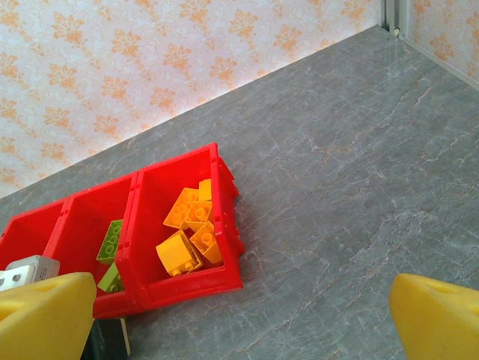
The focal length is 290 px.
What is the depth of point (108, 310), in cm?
33.2
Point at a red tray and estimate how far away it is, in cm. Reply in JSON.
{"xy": [65, 230], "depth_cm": 39.7}
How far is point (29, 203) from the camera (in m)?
0.627
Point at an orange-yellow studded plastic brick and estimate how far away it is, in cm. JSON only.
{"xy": [175, 219], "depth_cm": 39.8}
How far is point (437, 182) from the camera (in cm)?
32.7
